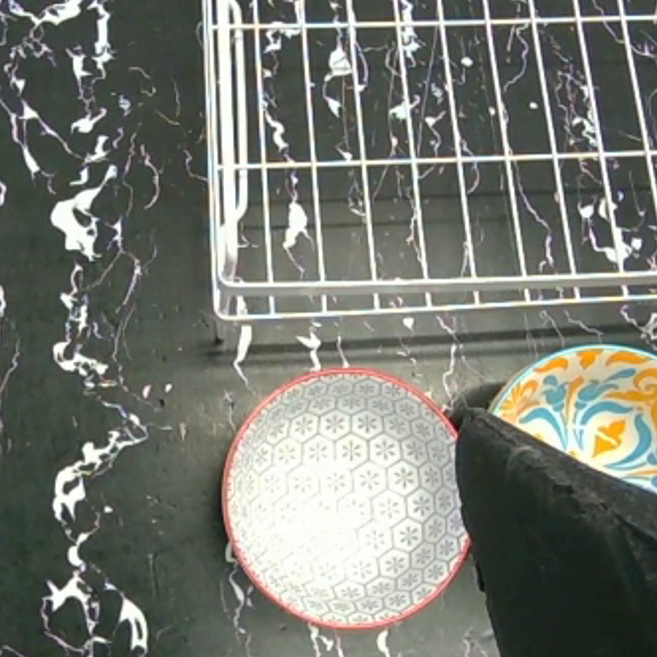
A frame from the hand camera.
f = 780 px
Q: Along the approach direction, how far is the red-rimmed bowl near (337, 489) past the fingertips? Answer in centimetres.
A: 10.1 cm
Q: Distance from the end of the fingers to the floral bowl near (614, 406), please. Answer in centimetres.
A: 31.2 cm
Q: Is the red-rimmed bowl near (337, 489) located on the left relative to the gripper in this image? (Y/N)
A: N
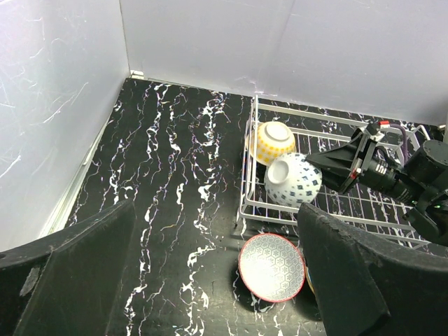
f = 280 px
Q: Along the approach direction, how far is the red-rimmed bowl near (271, 262) past the fingertips? Answer in centimetres.
A: 11.6 cm
Q: Is the red-rimmed bowl near (271, 262) located on the left relative to the gripper in this image? (Y/N)
A: N
